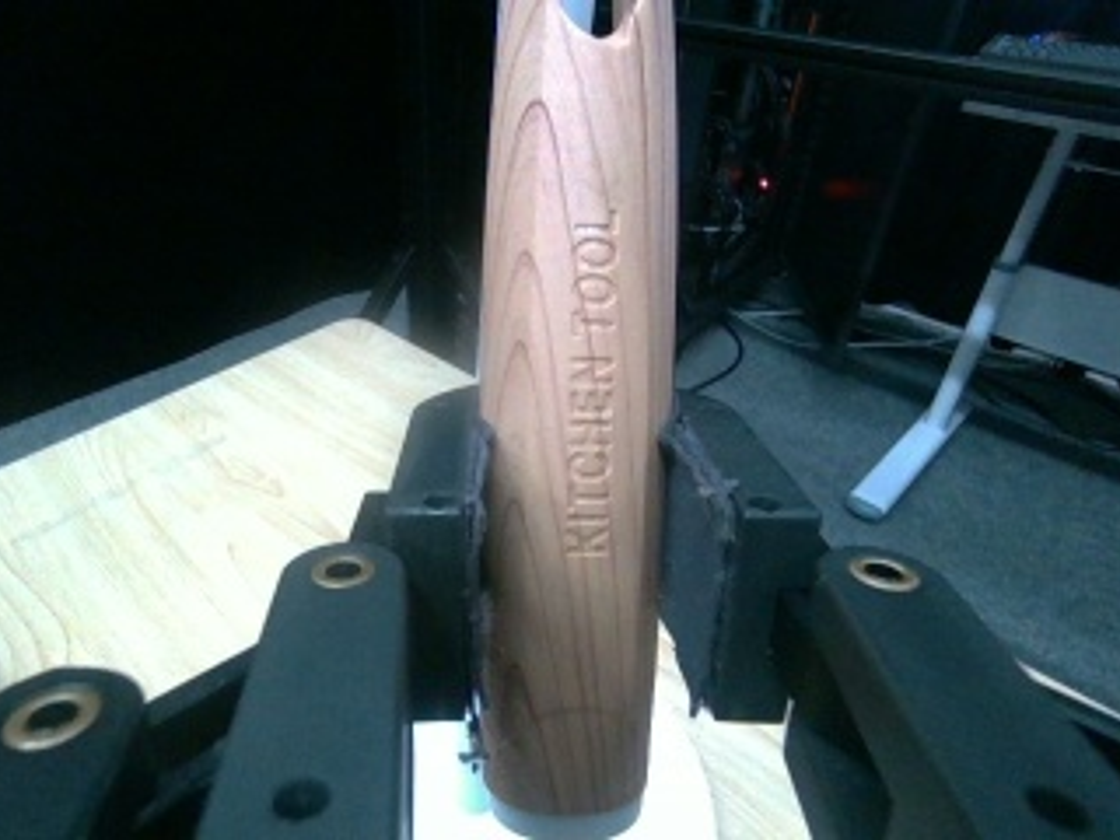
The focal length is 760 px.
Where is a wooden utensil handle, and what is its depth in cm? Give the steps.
Position in the image: (582, 215)
Endpoints: (484, 407), (670, 407)
Apparent size = 670 - 484 = 186 px
Real size ≈ 2.3 cm
Depth = focal length × real size / apparent size = 760 × 2.3 / 186 = 9.4 cm
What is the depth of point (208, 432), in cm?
56.3
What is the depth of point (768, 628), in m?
0.08
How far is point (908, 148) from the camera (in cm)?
133.6
